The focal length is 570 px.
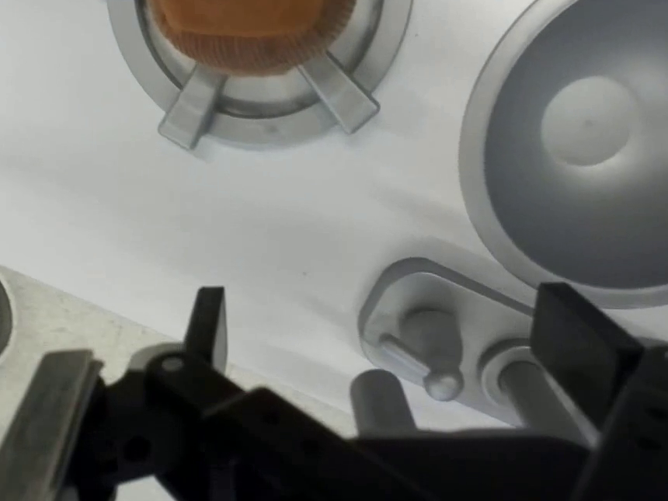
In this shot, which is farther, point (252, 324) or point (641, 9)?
point (252, 324)

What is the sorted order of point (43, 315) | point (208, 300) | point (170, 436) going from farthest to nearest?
point (43, 315) > point (208, 300) > point (170, 436)

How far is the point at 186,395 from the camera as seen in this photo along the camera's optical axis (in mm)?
102

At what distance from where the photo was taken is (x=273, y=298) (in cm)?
31.8

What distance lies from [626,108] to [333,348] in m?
0.196

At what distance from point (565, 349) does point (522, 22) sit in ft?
0.568

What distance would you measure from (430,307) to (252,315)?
0.325ft

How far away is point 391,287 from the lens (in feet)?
0.951

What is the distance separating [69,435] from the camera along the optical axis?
0.294ft

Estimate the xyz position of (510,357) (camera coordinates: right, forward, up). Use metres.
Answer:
(0.087, 0.293, -0.053)

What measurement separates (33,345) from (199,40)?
99.8cm

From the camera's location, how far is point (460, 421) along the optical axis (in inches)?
13.56

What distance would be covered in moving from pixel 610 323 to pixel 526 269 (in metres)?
0.166

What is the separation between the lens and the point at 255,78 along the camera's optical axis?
279 millimetres

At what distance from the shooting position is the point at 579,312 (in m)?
0.146

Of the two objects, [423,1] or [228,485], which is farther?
[423,1]

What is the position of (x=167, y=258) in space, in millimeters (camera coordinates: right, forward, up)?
(-93, 312, -4)

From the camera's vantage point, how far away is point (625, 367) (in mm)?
129

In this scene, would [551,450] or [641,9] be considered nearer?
[551,450]

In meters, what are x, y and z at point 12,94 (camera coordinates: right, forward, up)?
(-0.169, 0.285, 0.082)

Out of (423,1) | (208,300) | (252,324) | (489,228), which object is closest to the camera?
(208,300)

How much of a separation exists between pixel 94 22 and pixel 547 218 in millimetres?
252

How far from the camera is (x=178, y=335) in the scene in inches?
12.81
